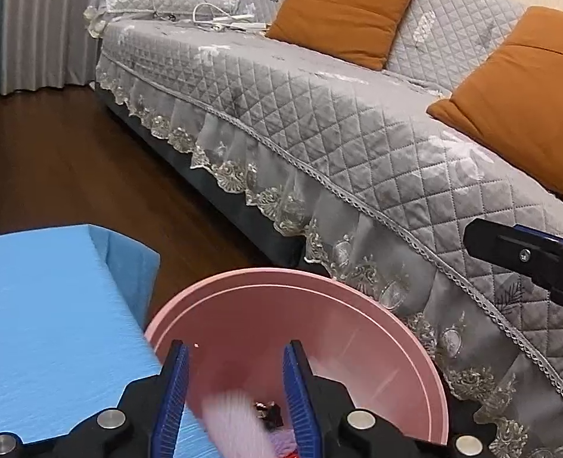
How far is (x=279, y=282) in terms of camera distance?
349mm

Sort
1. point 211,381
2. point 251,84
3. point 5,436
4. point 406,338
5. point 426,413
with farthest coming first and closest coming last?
point 251,84 → point 211,381 → point 406,338 → point 426,413 → point 5,436

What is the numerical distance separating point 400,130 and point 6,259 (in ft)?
1.525

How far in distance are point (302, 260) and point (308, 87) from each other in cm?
30.8

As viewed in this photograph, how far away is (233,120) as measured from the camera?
69.5 centimetres

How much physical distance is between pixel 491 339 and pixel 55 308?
18.22 inches

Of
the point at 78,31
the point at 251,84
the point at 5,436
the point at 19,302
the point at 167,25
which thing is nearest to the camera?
the point at 5,436

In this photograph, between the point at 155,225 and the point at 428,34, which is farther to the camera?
the point at 428,34

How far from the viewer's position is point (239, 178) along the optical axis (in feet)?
2.360

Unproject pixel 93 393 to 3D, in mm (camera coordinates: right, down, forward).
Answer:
(-99, 88, 163)

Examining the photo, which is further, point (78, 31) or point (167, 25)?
point (78, 31)

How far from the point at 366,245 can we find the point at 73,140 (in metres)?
1.111

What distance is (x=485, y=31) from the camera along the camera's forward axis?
0.871 metres

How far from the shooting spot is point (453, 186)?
1.349ft

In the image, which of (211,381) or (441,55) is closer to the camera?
(211,381)

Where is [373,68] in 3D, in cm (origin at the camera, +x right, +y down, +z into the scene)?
(30.0, -50.4, 105.7)

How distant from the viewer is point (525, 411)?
35.7 centimetres

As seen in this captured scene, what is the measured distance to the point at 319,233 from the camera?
58.2 cm

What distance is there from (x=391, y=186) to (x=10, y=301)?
0.442 meters

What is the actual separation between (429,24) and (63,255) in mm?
1210

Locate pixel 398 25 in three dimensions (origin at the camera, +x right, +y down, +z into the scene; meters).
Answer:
(0.410, -0.686, 1.063)

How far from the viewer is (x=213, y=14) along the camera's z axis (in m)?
1.422

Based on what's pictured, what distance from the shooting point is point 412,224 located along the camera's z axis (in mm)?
461
